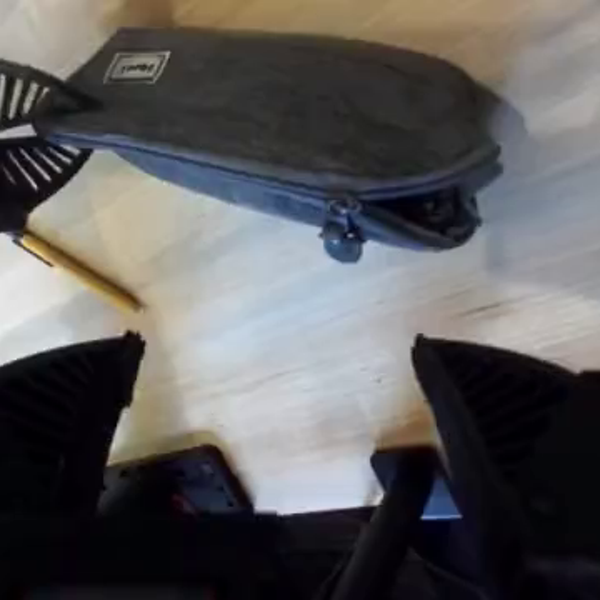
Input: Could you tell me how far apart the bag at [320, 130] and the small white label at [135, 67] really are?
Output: 4.6 inches.
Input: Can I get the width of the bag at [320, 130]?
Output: 3.6 inches.
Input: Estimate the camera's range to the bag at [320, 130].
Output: 10.1 inches.
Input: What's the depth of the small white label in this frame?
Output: 12.3 inches.
